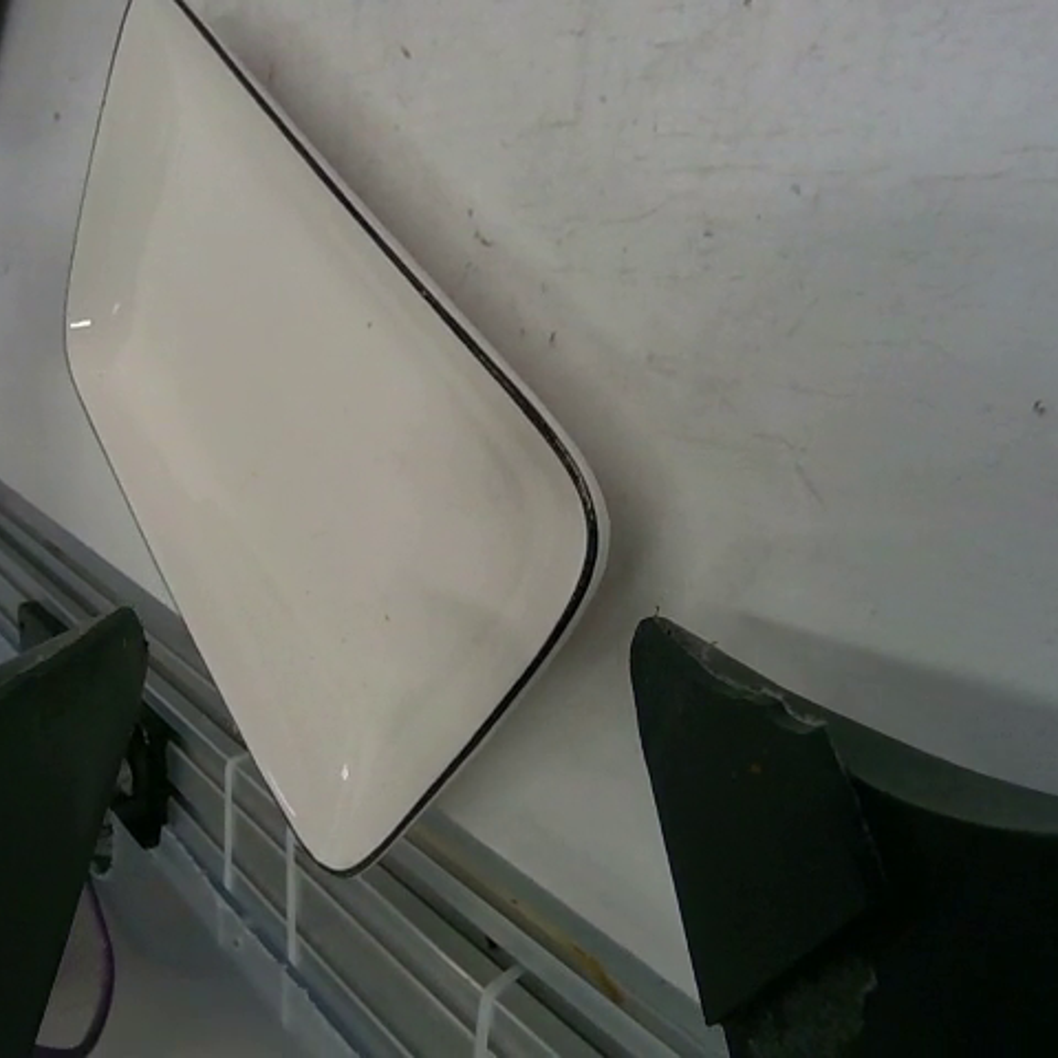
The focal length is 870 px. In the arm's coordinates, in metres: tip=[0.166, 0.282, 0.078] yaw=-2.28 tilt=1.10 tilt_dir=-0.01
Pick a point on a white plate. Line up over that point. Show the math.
White plate: at (371, 519)
Spot straight below the gripper: (621, 595)
Gap right in the picture ≈ -0.090 m
Gap up in the picture ≈ 0.010 m
Picture right, in the arm's axes = (cos(yaw), sin(yaw)) = (cos(-2.28), sin(-2.28)) = (-0.651, -0.759)
Picture up, in the arm's axes = (-sin(yaw), cos(yaw)) = (0.759, -0.651)
Move = gap right × picture right + gap up × picture up = -0.090 × (-0.651, -0.759) + 0.010 × (0.759, -0.651) = (0.066, 0.062) m
Goal = tip + move = (0.166, 0.282) + (0.066, 0.062) = (0.232, 0.344) m
Length of the move = √(0.066² + 0.062²) = 0.091 m
Lined up before the move (within 0.02 m)? 0.091 ≥ 0.02, so no
